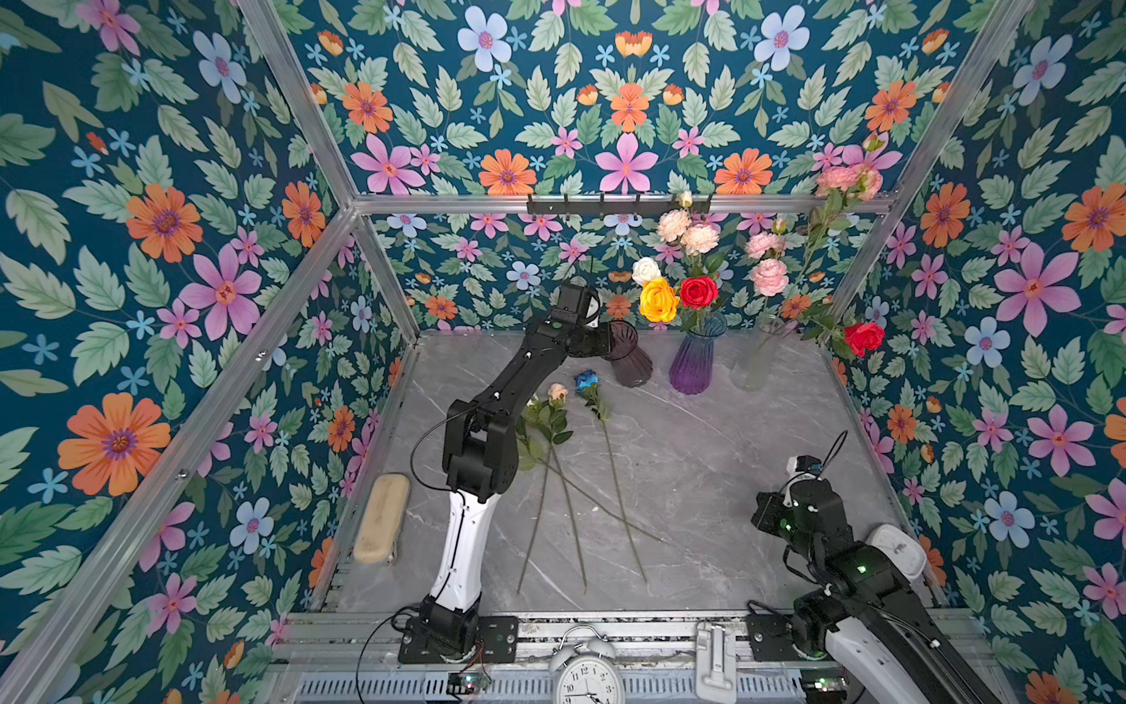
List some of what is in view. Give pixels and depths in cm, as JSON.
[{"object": "clear ribbed glass vase", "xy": [761, 357], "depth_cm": 102.7}, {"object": "red rose flower stem", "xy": [853, 341], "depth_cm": 71.6}, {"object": "white rosebud flower stem", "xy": [644, 268], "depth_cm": 74.5}, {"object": "pink carnation flower stem", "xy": [769, 272], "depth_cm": 87.4}, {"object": "large red rose stem", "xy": [699, 293], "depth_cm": 69.4}, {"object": "purple glass vase", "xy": [692, 368], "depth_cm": 102.0}]
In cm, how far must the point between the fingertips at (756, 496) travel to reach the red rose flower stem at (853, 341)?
33.0
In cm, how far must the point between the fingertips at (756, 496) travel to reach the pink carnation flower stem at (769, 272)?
44.6
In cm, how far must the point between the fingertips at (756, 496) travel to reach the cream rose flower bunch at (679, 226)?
55.7
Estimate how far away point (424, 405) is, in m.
1.088
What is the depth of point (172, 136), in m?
0.573
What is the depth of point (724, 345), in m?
1.208
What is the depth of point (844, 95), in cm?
79.6
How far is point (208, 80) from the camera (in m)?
0.623
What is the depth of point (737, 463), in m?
0.975
